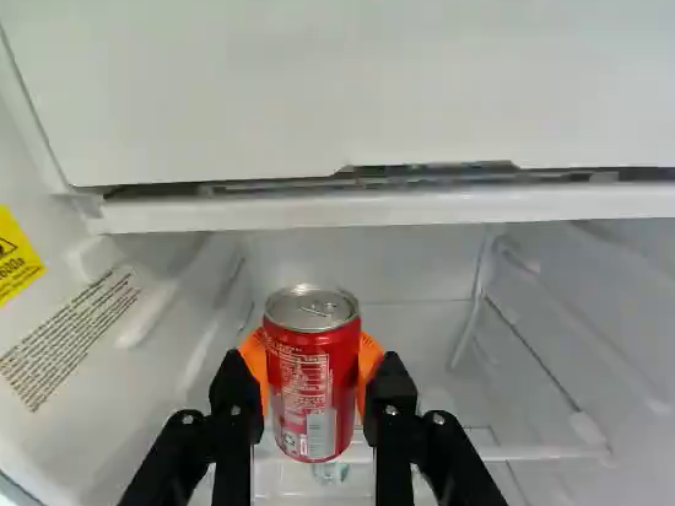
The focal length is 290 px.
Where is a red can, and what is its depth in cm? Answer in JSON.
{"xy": [312, 396], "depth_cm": 16.6}
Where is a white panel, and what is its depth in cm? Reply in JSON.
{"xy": [343, 81], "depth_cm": 11.0}
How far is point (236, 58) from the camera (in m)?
0.10
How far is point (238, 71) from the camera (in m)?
0.11
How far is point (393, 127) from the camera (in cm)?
12.0
